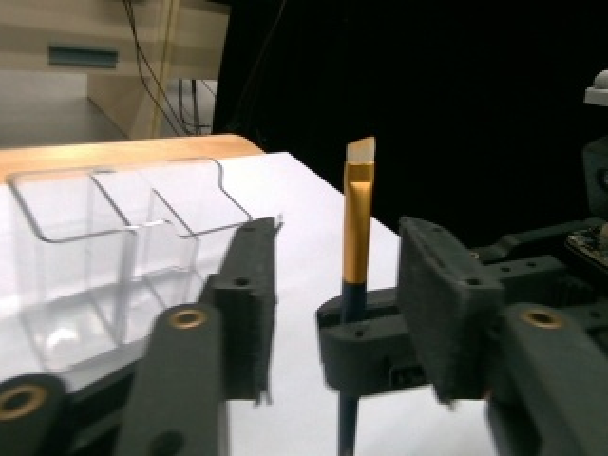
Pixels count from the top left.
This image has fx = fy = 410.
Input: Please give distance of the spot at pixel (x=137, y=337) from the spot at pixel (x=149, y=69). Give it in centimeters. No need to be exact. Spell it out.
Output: one hundred forty-two centimetres
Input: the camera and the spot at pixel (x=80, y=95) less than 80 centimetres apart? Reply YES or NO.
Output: NO
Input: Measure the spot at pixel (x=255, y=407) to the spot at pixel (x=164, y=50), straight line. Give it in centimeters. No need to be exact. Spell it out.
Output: one hundred forty-eight centimetres
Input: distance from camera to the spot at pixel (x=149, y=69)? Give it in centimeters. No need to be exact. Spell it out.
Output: one hundred forty-six centimetres
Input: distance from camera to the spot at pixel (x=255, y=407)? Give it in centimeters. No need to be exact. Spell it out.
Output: twenty-six centimetres
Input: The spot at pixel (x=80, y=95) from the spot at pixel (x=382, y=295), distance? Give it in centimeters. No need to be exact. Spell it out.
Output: two hundred fourteen centimetres
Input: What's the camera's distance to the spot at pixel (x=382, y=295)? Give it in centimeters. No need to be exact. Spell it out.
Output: sixteen centimetres
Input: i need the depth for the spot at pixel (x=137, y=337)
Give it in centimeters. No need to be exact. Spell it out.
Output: twenty-seven centimetres
